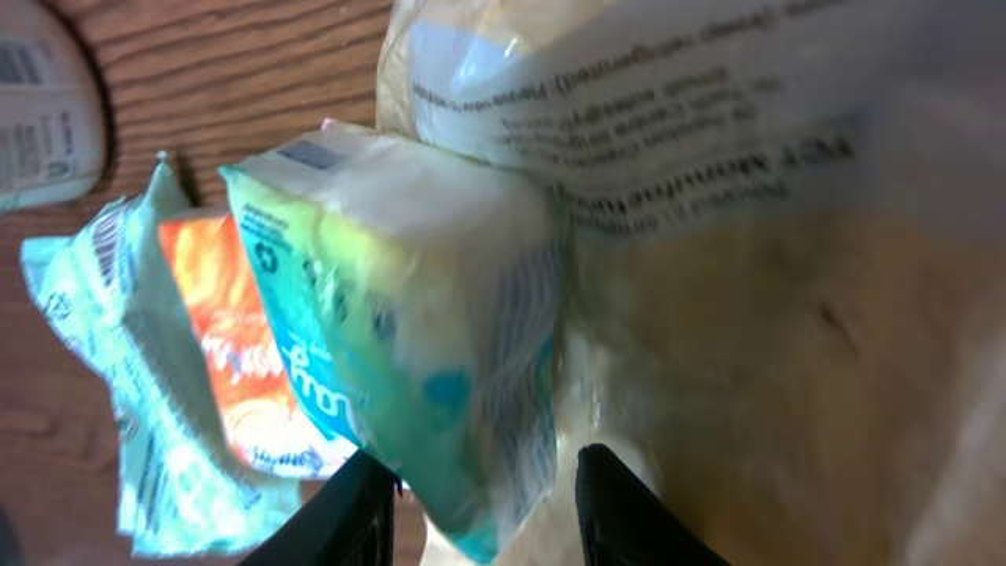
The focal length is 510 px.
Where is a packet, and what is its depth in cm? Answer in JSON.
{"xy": [277, 442], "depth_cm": 13.5}
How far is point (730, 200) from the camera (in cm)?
9.4
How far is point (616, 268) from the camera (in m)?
0.104
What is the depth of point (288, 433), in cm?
13.1
